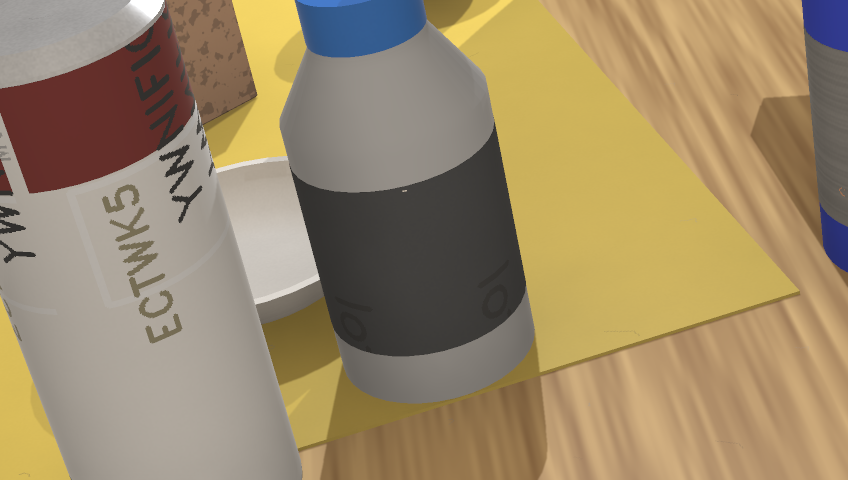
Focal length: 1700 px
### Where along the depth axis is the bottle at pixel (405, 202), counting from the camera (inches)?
Roughly 16.0 inches

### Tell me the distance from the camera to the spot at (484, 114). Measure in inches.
Roughly 16.3 inches

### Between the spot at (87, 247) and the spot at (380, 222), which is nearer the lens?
The spot at (87, 247)

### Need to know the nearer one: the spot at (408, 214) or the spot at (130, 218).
The spot at (130, 218)

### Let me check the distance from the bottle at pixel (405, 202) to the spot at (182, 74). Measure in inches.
Roughly 2.8 inches

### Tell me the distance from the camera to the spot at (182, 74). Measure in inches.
Roughly 14.0 inches

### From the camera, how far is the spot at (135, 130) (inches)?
Roughly 13.5 inches

